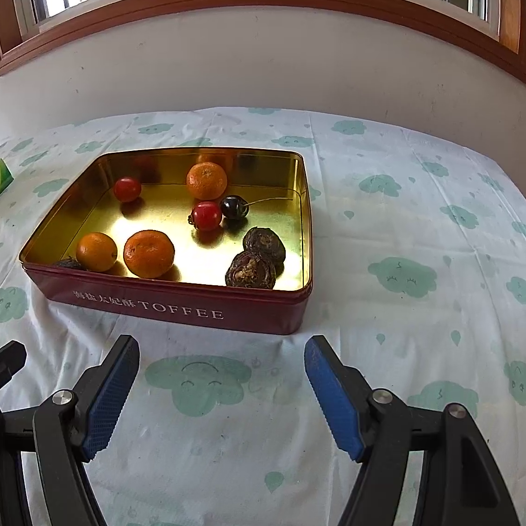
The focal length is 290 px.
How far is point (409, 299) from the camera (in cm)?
20.3
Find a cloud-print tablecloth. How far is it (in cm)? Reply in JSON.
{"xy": [430, 275], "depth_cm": 21.7}
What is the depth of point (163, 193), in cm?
32.2
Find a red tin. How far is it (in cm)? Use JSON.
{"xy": [176, 309], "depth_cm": 19.5}
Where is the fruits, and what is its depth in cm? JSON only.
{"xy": [147, 253], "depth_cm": 21.6}
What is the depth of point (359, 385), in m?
0.077
